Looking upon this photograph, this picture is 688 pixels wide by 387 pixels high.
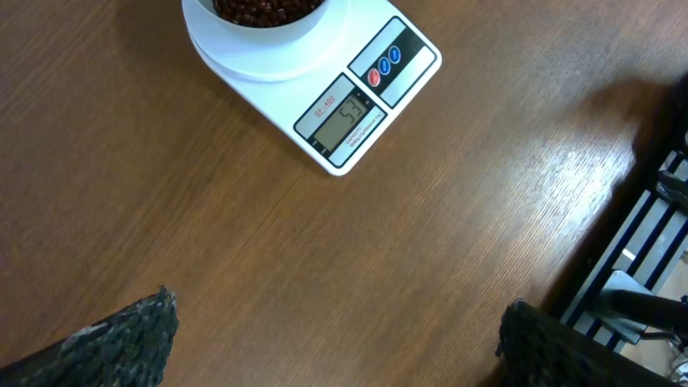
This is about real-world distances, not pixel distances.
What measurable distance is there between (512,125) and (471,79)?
6.0 cm

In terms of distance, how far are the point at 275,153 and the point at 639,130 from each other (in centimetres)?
35.8

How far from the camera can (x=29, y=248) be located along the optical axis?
0.996ft

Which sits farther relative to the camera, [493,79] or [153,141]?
[493,79]

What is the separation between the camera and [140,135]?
1.041ft

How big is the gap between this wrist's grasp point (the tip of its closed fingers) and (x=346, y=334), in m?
0.235

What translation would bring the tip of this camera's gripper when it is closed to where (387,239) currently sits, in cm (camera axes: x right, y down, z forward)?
(4.0, 0.7, 22.5)

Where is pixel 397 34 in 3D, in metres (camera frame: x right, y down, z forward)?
(0.048, -0.145, 0.316)

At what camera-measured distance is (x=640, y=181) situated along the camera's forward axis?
33.6 cm

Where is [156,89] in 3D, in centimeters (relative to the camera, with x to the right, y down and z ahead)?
(-17.5, -9.7, 32.2)

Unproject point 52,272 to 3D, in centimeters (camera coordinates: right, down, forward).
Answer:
(-25.7, 6.9, 30.3)

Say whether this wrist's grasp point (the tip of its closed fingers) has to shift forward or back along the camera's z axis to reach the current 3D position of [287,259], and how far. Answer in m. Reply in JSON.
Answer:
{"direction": "forward", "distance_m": 0.219}

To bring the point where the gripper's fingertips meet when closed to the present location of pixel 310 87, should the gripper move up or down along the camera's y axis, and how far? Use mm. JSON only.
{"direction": "up", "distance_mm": 127}

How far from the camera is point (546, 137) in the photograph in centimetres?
33.7

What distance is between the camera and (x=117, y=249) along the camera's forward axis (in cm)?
30.7

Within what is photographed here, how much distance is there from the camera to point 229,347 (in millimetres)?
305

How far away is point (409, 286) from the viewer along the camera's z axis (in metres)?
0.318

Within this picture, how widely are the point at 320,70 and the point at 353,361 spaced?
0.851 ft

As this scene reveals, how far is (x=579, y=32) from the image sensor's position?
0.349 meters

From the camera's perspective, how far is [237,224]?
0.314 m

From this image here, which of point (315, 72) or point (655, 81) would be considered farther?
point (655, 81)

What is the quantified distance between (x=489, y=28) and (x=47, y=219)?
0.450 metres

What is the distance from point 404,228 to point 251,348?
0.174 m

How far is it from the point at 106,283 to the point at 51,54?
21.8 cm
